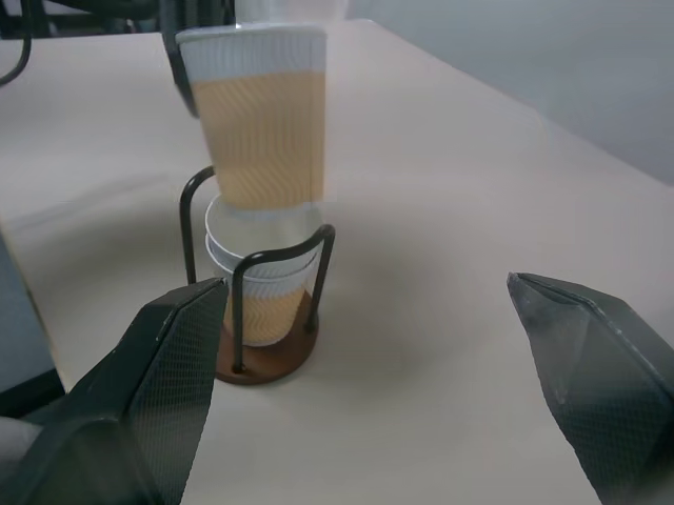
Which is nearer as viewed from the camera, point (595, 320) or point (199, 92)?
point (595, 320)

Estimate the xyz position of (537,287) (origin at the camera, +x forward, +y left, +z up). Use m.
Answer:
(0.089, -0.044, -0.008)

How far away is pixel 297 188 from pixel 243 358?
0.134m

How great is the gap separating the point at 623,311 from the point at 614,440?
2.1 cm

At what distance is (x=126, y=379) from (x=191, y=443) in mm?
24

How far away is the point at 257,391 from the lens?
0.286 m

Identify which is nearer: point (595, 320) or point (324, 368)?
point (595, 320)

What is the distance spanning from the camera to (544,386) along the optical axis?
0.283ft

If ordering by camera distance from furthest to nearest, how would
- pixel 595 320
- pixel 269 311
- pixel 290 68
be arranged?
pixel 269 311 → pixel 290 68 → pixel 595 320

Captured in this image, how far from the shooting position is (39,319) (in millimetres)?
307

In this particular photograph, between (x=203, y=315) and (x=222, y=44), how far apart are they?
140 mm

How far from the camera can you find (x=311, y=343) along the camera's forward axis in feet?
1.036

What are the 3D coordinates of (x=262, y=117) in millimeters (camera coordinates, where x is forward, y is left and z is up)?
(200, 33, 65)

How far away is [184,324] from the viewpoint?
7.5cm

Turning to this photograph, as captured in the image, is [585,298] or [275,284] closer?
[585,298]

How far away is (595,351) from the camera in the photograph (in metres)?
0.071

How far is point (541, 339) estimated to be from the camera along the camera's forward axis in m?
0.087

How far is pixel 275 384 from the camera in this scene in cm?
29.2

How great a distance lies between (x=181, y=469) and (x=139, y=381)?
0.075 ft

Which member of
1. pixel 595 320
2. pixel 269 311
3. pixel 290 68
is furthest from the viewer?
pixel 269 311

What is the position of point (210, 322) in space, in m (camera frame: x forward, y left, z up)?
(0.090, 0.026, -0.015)

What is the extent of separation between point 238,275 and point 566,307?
7.00 inches

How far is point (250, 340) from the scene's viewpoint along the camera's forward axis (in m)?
0.290
